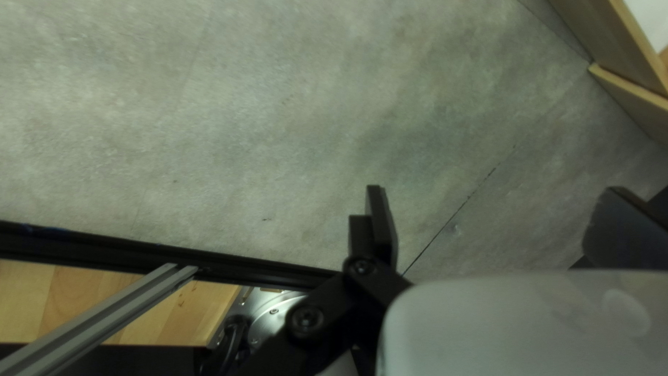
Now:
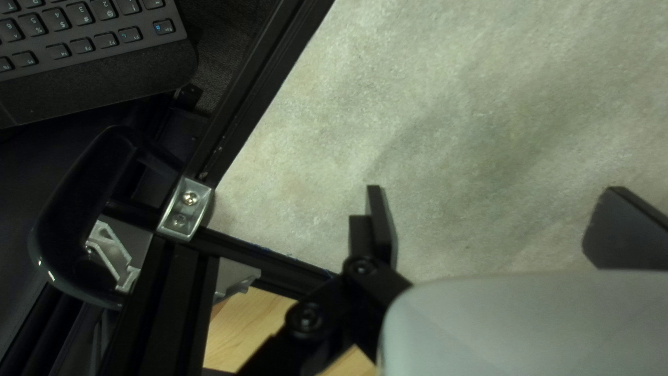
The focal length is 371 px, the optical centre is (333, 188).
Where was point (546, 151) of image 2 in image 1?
[184, 70]
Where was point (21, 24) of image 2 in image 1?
out of view
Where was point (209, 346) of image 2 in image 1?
out of view
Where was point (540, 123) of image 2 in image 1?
[152, 41]
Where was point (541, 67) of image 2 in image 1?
out of view
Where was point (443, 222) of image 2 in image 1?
[124, 158]
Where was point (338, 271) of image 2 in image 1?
[42, 222]
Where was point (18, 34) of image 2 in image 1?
out of view
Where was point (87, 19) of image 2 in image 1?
out of view
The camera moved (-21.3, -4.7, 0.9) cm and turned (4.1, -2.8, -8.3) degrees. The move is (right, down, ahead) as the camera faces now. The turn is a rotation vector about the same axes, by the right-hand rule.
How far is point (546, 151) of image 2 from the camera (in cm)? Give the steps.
Same point in image 1: (184, 70)
Lens distortion: small
Corrected for the turn = (184, 70) rotated by (-4.1, 2.8, 8.3) degrees = (223, 82)
Disparity in x = 223 - 546 = -323 px
Pixels from centre = 223 - 333 = -110 px
Depth = (focal length * move right - pixels from centre * move ahead) / disparity = (371 * (-21.3) - (-110) * 0.9) / (-323) = (-7902.3 - (-99)) / (-323) = -7803.3 / (-323) = 24.2 cm
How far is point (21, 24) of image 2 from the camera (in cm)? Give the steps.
Same point in image 1: out of view, so can't triangulate
Depth ~ 28.6 cm
